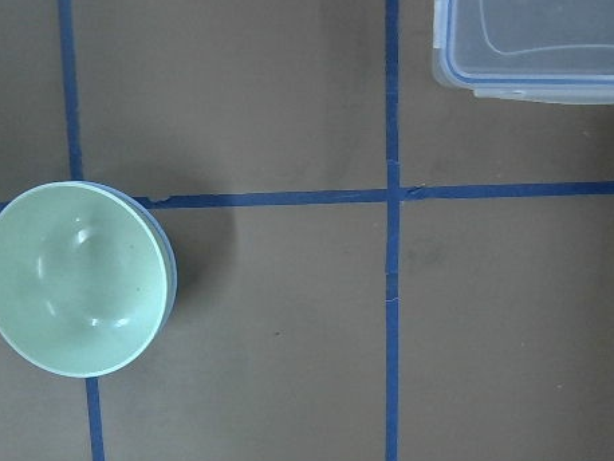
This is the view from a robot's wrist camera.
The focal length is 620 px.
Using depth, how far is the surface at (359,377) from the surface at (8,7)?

15.5 inches

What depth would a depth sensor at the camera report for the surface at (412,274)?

19.6 inches

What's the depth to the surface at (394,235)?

19.5 inches

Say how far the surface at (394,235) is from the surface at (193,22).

8.8 inches

